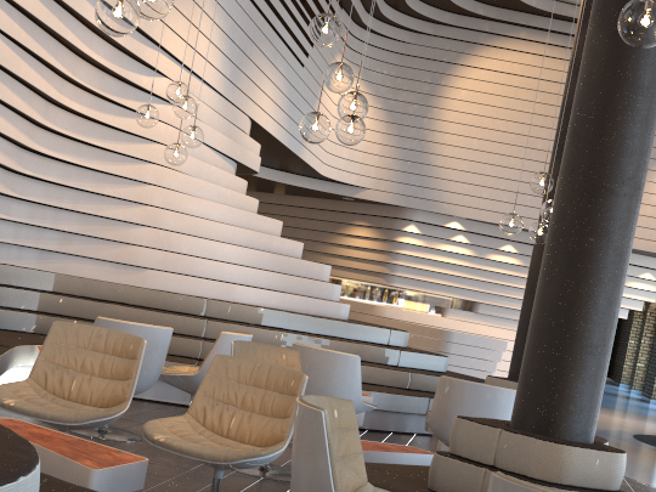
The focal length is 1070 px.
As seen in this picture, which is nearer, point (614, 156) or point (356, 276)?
point (614, 156)

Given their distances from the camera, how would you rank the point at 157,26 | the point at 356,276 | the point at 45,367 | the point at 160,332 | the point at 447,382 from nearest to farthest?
the point at 45,367, the point at 160,332, the point at 447,382, the point at 157,26, the point at 356,276

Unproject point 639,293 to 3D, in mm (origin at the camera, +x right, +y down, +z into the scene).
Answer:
(5287, 829, 18751)

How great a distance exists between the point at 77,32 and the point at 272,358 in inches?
105

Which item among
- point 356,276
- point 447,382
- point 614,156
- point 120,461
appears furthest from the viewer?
point 356,276

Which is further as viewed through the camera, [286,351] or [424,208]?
[424,208]

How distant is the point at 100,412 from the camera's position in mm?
4976

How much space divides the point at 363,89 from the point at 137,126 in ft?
27.8

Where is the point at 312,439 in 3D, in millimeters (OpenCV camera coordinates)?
(-54, 687, 3780)

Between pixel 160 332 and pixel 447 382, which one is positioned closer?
pixel 160 332

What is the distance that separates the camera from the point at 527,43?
681 inches

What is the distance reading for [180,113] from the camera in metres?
7.50

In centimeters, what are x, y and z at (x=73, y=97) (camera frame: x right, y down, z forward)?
(-191, -111, 798)

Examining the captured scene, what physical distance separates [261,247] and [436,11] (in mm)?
7727

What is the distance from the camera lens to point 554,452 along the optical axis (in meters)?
4.60

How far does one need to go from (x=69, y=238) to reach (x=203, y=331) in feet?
4.75

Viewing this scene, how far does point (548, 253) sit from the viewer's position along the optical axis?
16.3ft

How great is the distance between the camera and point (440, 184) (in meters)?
17.2

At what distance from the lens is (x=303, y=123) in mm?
5686

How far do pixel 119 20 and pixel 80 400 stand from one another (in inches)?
90.2

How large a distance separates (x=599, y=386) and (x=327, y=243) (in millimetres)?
13731

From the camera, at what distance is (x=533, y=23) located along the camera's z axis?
17.1 m

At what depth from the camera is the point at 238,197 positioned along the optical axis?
10.7 metres
